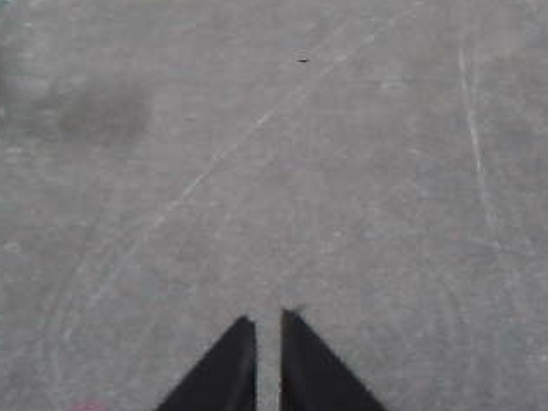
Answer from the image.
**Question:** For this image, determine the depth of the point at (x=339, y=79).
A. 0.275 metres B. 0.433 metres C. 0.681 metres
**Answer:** B

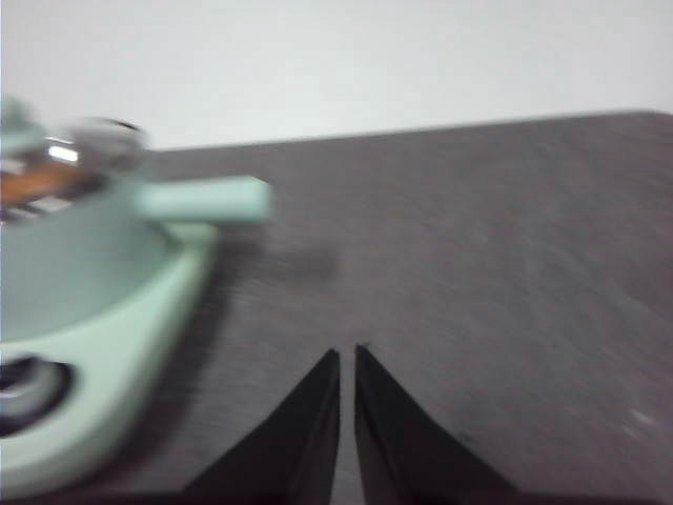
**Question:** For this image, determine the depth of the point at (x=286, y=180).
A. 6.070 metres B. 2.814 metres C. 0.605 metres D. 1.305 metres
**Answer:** C

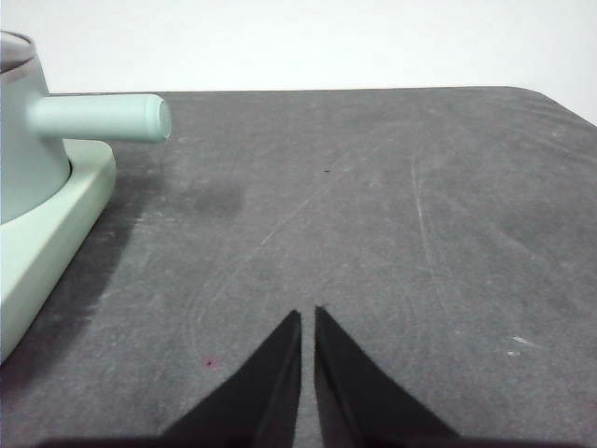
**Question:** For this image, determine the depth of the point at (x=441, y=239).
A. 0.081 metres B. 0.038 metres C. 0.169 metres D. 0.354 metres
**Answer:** D

